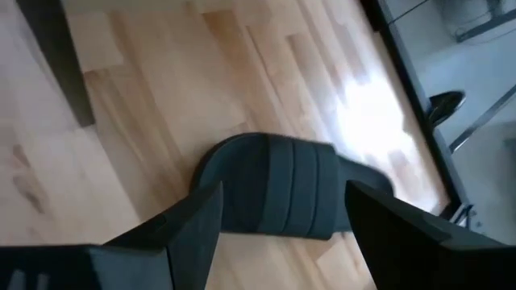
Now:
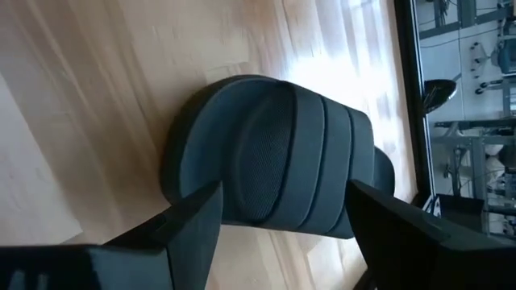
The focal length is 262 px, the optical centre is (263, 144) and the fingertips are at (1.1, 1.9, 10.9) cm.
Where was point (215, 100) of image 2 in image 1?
[217, 154]
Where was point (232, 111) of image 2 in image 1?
[229, 160]
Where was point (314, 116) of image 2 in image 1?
[283, 155]
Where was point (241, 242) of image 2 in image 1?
[253, 248]
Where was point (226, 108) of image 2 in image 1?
[225, 158]
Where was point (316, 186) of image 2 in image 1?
[290, 201]
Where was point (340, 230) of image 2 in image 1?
[317, 232]
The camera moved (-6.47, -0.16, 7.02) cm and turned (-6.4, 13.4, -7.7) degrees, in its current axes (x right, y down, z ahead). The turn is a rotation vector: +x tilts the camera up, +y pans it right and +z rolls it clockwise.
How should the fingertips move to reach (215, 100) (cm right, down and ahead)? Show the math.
In image 1: (217, 154)
Lens distortion: small
Corrected for the turn = (217, 154) rotated by (6.4, -13.4, 7.7) degrees = (151, 113)
Shift in x = 151 − 215 = -64 px
Pixels from centre = 151 − 263 = -112 px
Depth = (focal length × move right − pixels from centre × move ahead) ÷ shift = (262 × (-6.47) − (-112) × 7.02) ÷ (-64) = (-1695.14 − (-786.24)) ÷ (-64) = -908.9 ÷ (-64) = 14.2 cm
Right of the camera = (x − centre x) × depth ÷ focal length = (215 − 263) × 14.2 ÷ 262 = -2.6 cm
Down from the camera = (y − centre y) × depth ÷ focal length = (100 − 144) × 14.2 ÷ 262 = -2.4 cm
Offset = (right, down, depth) − fingertips = (-2.6, -2.4, 14.2) − (1.1, 1.9, 10.9) = (-3.7, -4.3, 3.3) cm
Between the fingers? no
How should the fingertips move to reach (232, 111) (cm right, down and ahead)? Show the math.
In image 1: (229, 160)
Lens distortion: small
Corrected for the turn = (229, 160) rotated by (6.4, -13.4, 7.7) degrees = (164, 121)
Shift in x = 164 − 232 = -68 px
Pixels from centre = 164 − 263 = -99 px
Depth = (focal length × move right − pixels from centre × move ahead) ÷ shift = (262 × (-6.47) − (-99) × 7.02) ÷ (-68) = (-1695.14 − (-694.98)) ÷ (-68) = -1000.16 ÷ (-68) = 14.7 cm
Right of the camera = (x − centre x) × depth ÷ focal length = (232 − 263) × 14.7 ÷ 262 = -1.7 cm
Down from the camera = (y − centre y) × depth ÷ focal length = (111 − 144) × 14.7 ÷ 262 = -1.9 cm
Offset = (right, down, depth) − fingertips = (-1.7, -1.9, 14.7) − (1.1, 1.9, 10.9) = (-2.8, -3.8, 3.8) cm
Between the fingers? no
